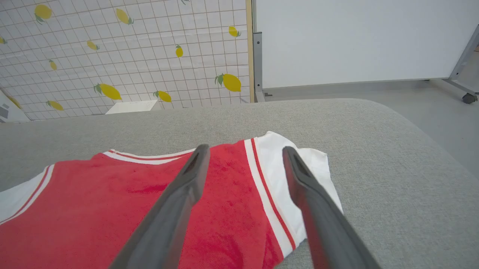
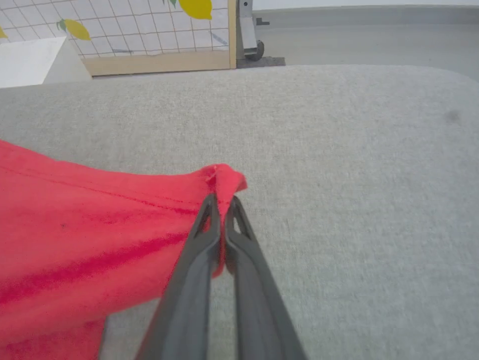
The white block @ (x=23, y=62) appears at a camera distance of 57.3 cm.
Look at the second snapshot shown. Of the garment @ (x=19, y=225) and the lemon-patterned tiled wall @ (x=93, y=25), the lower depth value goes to the garment.
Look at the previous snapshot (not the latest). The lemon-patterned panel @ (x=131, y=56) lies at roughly 76.7 cm from the camera.
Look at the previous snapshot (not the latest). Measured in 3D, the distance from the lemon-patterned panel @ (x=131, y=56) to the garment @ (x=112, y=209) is 77.2 cm.
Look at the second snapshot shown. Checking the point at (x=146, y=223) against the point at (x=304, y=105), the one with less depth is the point at (x=146, y=223).
